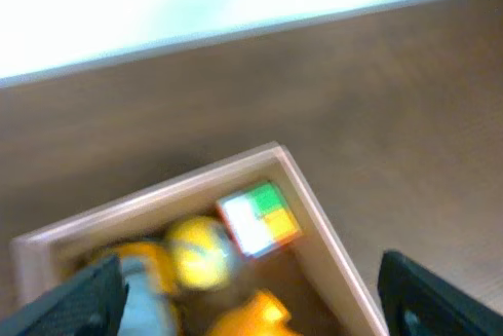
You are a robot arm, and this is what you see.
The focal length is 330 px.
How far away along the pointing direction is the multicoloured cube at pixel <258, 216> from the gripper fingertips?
162 mm.

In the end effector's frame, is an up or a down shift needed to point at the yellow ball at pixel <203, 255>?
Down.

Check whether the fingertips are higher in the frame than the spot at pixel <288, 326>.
Yes.

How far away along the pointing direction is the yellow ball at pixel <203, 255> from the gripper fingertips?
127 mm.

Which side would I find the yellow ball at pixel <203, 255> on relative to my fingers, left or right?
Left.

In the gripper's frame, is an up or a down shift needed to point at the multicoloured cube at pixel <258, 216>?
Down.

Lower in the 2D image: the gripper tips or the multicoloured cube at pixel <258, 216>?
The gripper tips.

